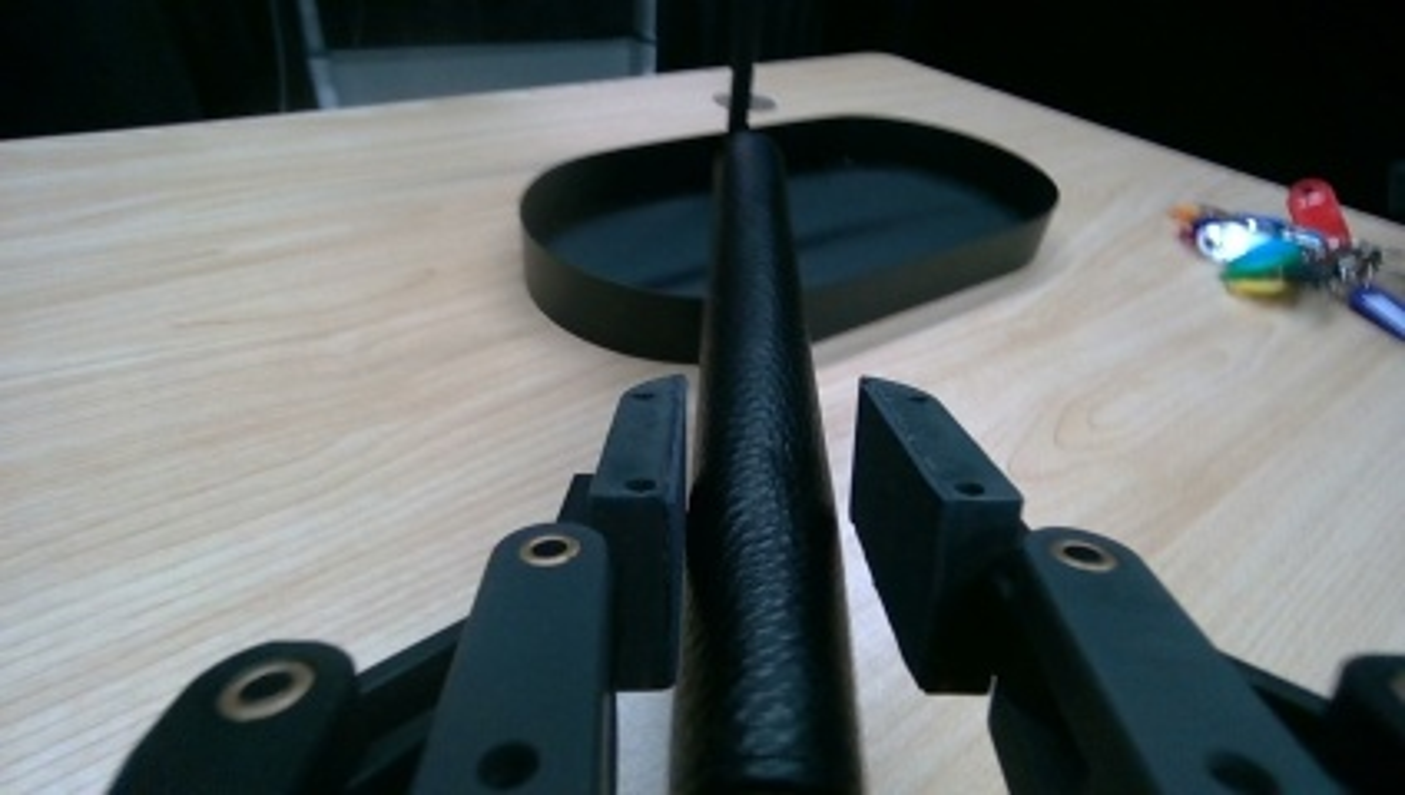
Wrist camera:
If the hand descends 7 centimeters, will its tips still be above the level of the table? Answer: Yes.
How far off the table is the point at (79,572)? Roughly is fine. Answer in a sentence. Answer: Its height is 0 centimeters.
